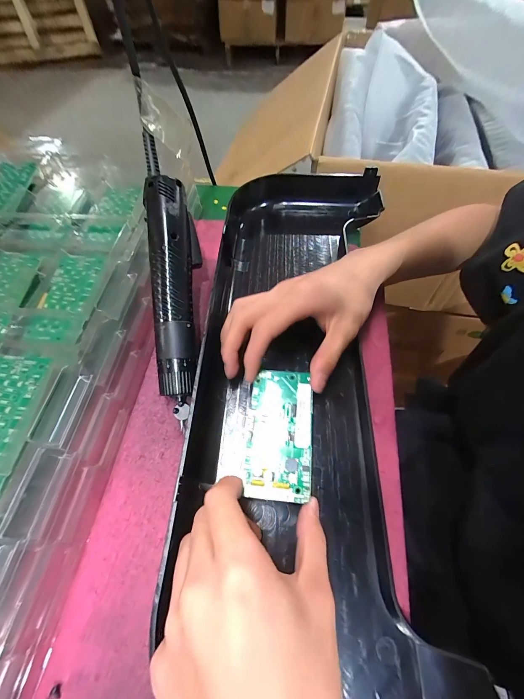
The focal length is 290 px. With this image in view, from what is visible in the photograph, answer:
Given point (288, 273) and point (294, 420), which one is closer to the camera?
point (294, 420)

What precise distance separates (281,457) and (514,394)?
0.259 m

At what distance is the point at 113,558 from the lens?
201mm

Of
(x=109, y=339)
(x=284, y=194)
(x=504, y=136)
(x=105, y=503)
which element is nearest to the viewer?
(x=105, y=503)

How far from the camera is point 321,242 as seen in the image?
357 mm

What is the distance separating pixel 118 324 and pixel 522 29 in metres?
0.972

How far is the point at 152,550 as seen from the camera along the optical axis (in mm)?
204

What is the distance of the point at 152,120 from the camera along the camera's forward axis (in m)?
0.251

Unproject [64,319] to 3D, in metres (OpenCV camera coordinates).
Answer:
(-0.170, -0.026, 0.249)

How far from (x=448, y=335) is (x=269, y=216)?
1.682 feet

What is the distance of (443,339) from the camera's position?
26.34 inches

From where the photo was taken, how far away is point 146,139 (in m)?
0.259

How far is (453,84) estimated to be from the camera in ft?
2.172

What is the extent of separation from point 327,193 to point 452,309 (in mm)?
369

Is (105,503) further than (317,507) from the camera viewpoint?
Yes

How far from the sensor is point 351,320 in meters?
0.240

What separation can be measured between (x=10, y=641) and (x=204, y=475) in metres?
0.135

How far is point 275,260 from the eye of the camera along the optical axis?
0.347 m

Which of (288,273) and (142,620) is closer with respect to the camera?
(142,620)

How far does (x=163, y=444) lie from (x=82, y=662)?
0.432ft

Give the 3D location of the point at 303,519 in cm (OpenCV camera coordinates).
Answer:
(2.7, 11.0, 18.7)

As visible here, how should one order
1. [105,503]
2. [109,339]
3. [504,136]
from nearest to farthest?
[105,503]
[109,339]
[504,136]

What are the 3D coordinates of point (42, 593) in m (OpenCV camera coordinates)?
(-0.140, 0.155, 0.184)
